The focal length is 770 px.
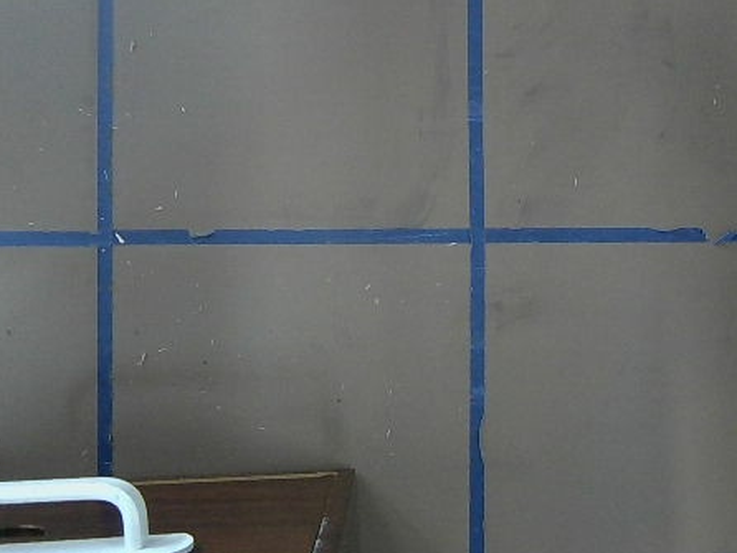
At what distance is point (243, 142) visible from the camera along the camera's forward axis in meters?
0.51

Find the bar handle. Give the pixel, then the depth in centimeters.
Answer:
[47,491], 37.8 centimeters

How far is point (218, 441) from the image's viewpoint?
0.51 metres

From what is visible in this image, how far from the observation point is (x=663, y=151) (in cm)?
50.2

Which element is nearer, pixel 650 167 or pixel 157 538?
pixel 157 538

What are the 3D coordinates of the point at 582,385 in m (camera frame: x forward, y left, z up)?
(0.500, -0.142, -0.072)

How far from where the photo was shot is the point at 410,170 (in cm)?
50.6

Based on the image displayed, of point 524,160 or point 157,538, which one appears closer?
point 157,538

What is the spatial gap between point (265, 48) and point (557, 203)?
0.711 ft

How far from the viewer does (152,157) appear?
0.51 m

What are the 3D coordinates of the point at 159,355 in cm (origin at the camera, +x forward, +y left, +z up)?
(50.7, 13.6, -5.2)

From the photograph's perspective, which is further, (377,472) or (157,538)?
(377,472)

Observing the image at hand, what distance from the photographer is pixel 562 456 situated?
0.50 meters

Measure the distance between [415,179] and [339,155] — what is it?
5.2 centimetres

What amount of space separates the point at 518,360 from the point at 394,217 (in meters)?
0.12

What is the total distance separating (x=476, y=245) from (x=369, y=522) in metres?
0.20

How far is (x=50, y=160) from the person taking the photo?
51.1cm

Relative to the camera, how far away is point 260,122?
0.51m
